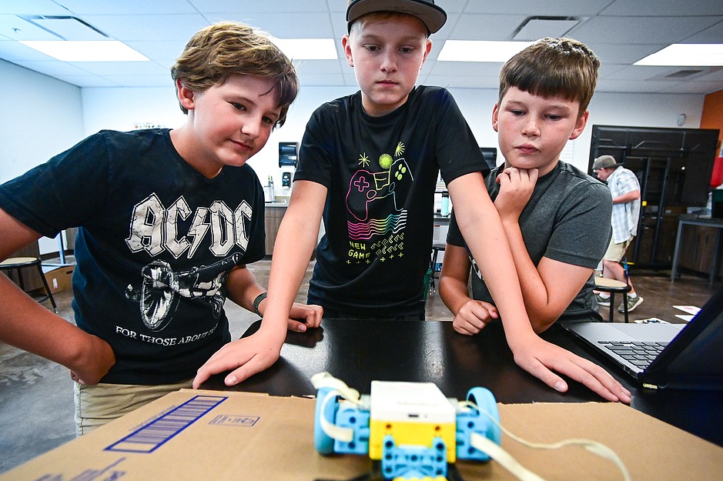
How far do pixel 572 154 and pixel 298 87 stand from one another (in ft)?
19.7

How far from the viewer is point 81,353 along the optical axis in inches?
26.4

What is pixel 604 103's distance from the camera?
570 centimetres

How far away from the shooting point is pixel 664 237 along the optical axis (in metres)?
5.52

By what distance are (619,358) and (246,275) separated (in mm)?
880

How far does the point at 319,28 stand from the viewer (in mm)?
3698

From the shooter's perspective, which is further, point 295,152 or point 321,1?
point 295,152

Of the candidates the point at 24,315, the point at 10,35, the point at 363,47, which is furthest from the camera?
the point at 10,35

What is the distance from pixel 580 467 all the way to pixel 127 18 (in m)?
4.59

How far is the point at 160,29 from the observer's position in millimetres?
3741

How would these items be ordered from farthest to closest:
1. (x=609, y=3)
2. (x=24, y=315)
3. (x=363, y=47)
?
(x=609, y=3), (x=363, y=47), (x=24, y=315)

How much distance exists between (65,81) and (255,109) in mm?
6912

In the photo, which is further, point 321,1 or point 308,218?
point 321,1

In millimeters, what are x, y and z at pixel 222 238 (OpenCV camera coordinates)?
(-336, -4, 886)

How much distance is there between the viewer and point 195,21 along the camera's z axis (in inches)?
141

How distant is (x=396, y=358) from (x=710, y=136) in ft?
23.2

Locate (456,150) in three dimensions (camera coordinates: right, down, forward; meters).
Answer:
(0.22, -0.21, 0.88)

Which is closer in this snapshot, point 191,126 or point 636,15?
point 191,126

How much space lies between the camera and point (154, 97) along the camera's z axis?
6013mm

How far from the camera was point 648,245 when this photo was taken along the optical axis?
219 inches

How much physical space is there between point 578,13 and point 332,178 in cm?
350

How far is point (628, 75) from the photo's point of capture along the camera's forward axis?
15.9 ft

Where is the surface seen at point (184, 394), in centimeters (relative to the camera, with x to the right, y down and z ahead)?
(-22, 19, 45)
